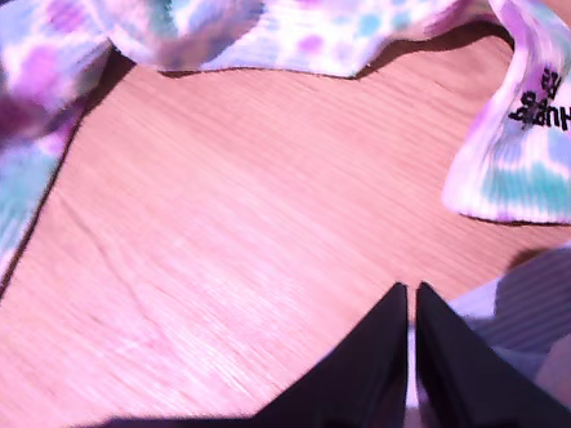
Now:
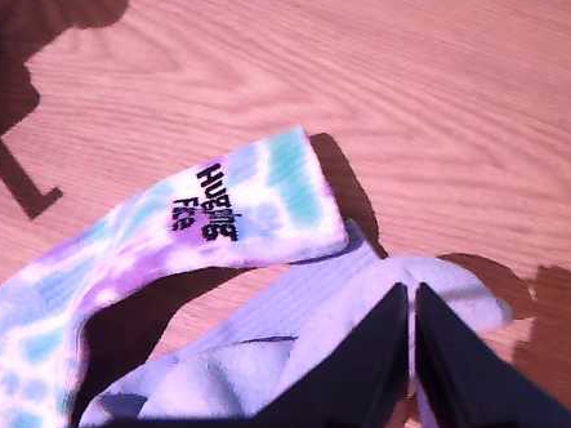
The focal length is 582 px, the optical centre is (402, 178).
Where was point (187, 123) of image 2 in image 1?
[417, 97]
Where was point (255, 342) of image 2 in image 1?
hidden
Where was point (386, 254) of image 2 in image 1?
out of view
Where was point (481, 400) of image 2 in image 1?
on the gripper
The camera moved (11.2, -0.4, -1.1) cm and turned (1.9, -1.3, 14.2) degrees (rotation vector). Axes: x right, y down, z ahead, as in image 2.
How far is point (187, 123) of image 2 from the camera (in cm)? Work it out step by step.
In image 1: (417, 97)
Lens distortion: small
Without the rotation = (417, 97) rotated by (-1.9, 1.3, -14.2) degrees = (412, 114)
Disparity in x = 412 - 187 = 225 px
Pixels from centre = 412 - 402 = 10 px
Depth = (focal length * move right - pixels from centre * move ahead) / disparity = (582 * 11.2 - 10 * (-1.1)) / 225 = (6518.4 - (-11)) / 225 = 6529.4 / 225 = 29.0 cm
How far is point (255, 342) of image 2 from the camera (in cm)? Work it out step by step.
In image 1: hidden, so can't triangulate
Depth by eye ~ 24.7 cm
